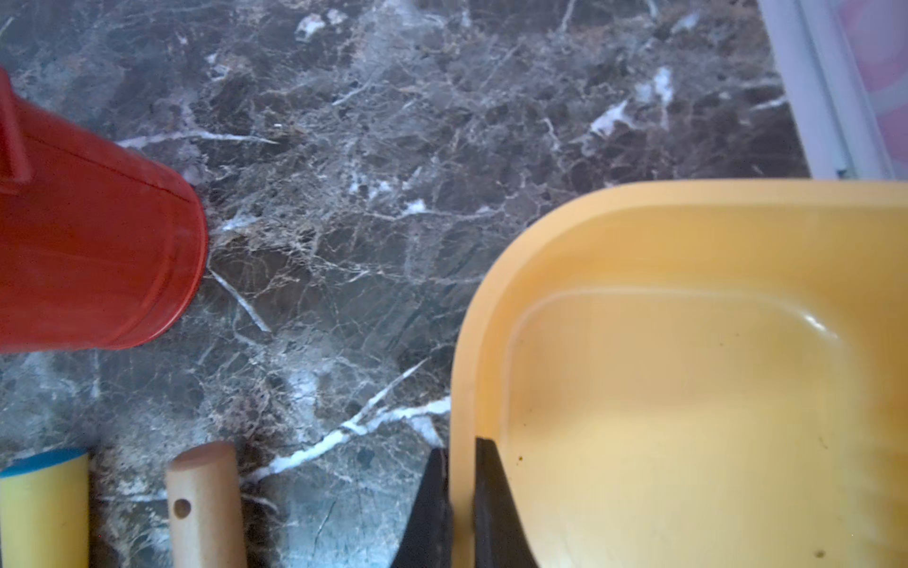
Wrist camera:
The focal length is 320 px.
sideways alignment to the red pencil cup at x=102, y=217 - Left: 5.3 inches
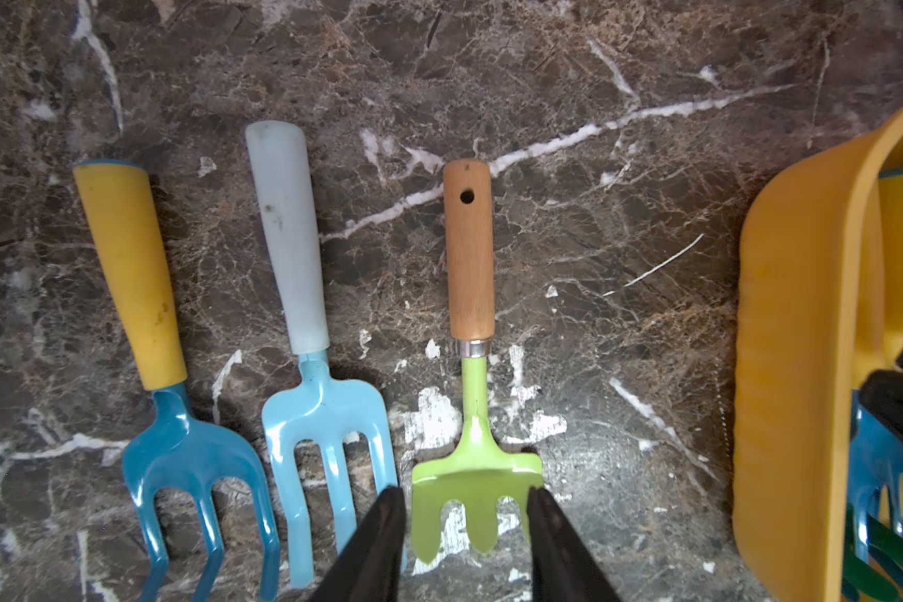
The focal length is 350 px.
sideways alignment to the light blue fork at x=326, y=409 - Left: 2.8 inches
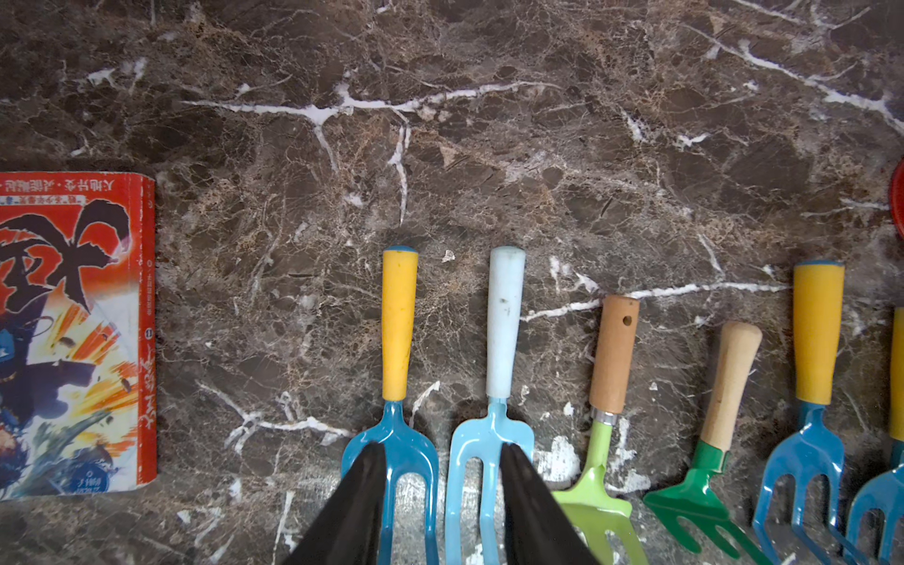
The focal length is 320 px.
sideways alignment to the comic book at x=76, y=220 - Left: 9.8 inches
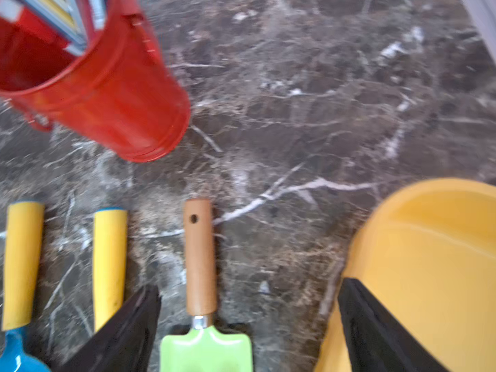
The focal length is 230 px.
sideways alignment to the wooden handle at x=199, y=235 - Left: 1.6 inches
